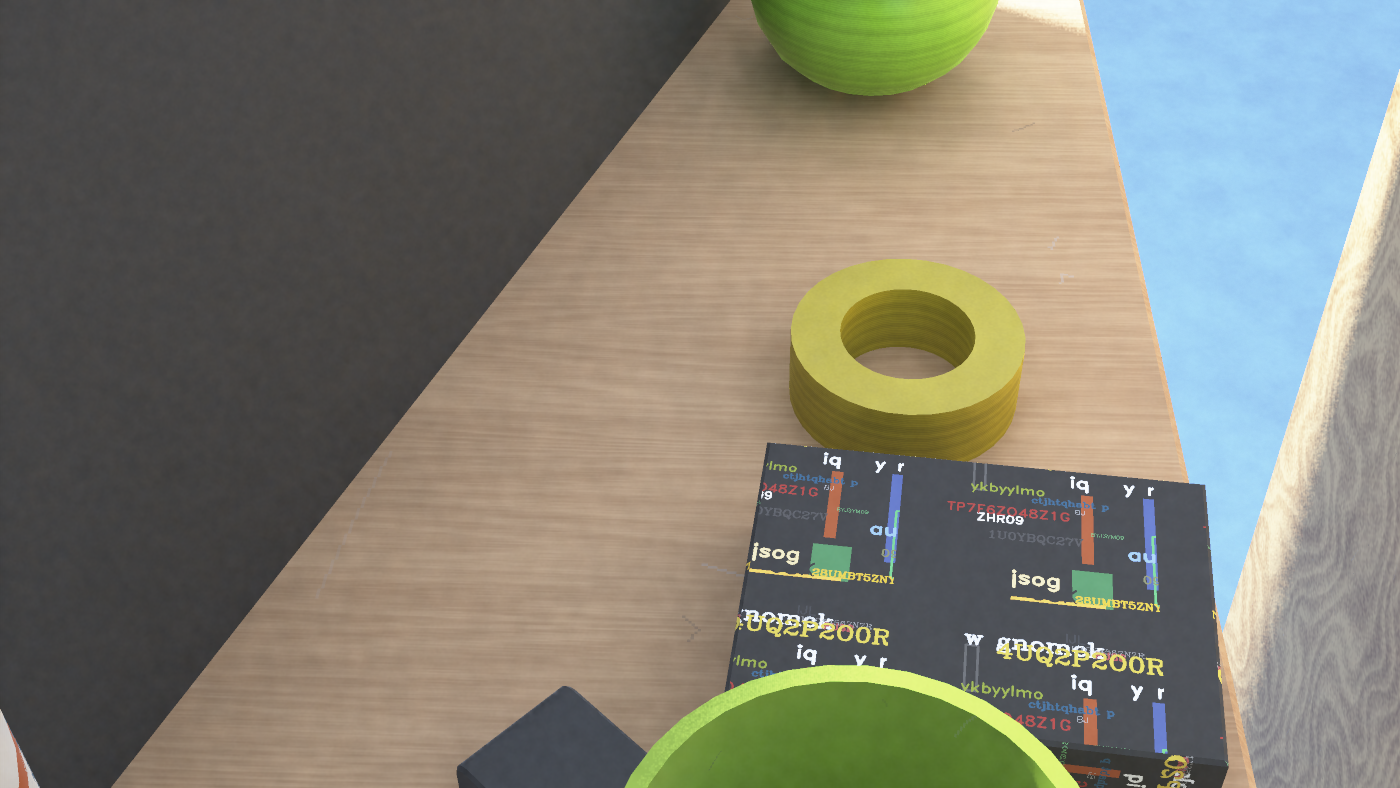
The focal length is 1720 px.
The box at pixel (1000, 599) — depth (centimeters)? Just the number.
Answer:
33.6
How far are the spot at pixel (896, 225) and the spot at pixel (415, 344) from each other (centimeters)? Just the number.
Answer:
13.8
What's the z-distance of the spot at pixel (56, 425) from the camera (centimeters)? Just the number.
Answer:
29.6
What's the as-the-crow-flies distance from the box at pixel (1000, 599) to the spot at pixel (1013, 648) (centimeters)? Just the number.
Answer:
1.2
